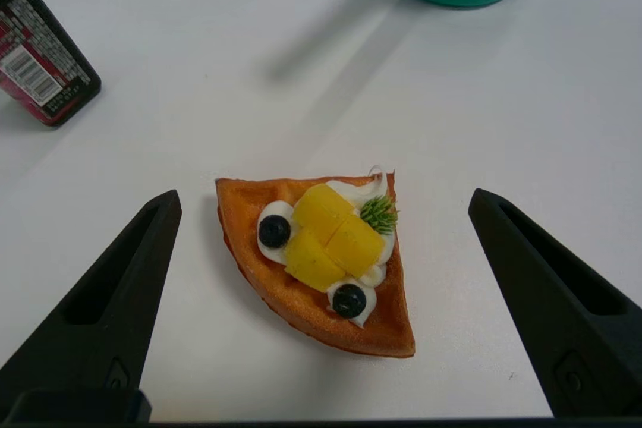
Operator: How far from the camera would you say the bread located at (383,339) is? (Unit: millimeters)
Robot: 148
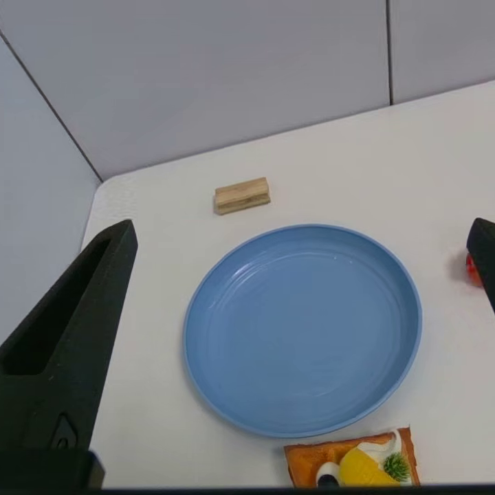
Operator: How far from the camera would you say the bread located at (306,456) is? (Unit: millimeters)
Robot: 295
